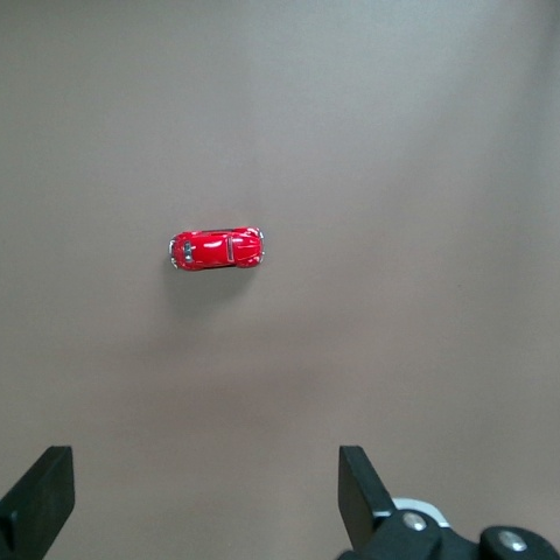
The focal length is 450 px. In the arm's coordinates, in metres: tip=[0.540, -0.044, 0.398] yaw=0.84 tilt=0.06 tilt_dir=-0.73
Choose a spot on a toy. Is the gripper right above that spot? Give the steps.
Toy: at (204, 250)
Where the gripper would land: (227, 286)
Error right in the picture ≈ -0.024 m
Error up in the picture ≈ 0.049 m
Picture right, in the arm's axes = (cos(yaw), sin(yaw)) = (cos(0.84), sin(0.84)) = (0.667, 0.745)
Picture up, in the arm's axes = (-sin(yaw), cos(yaw)) = (-0.745, 0.667)
Move = error right * picture right + error up * picture up = -0.024 * (0.667, 0.745) + 0.049 * (-0.745, 0.667) = (-0.053, 0.015) m
New position = tip + move = (0.540, -0.044) + (-0.053, 0.015) = (0.487, -0.029) m
Distance to move = sqrt((-0.053)^2 + 0.015^2) = 0.055 m
Lined up (within 0.02 m)? 0.055 >= 0.02, so no
